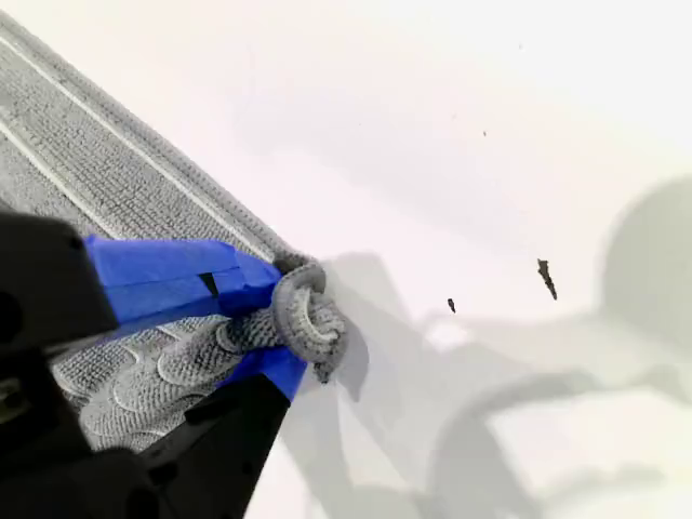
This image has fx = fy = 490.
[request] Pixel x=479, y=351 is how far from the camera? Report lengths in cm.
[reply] Roughly 12.3 cm from the viewpoint.
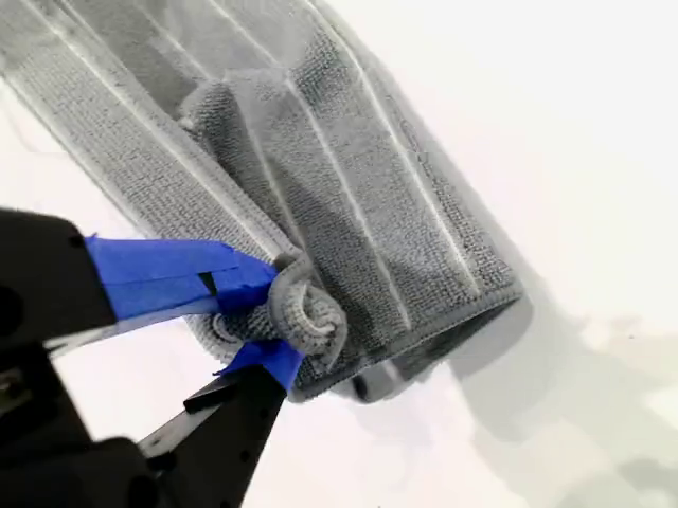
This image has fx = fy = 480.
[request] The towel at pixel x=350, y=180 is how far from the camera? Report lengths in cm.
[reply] Roughly 17.2 cm from the viewpoint.
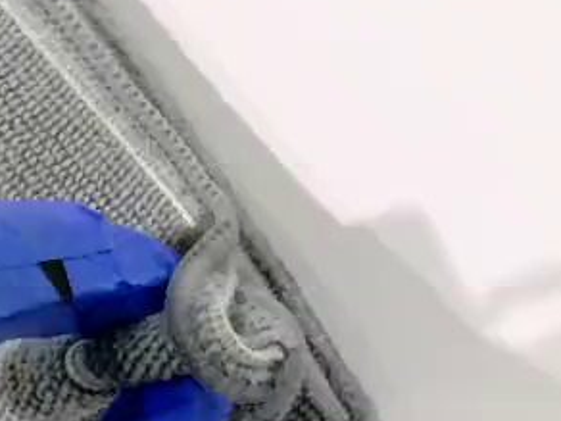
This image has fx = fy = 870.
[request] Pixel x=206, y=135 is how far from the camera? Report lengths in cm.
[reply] Roughly 16.1 cm from the viewpoint.
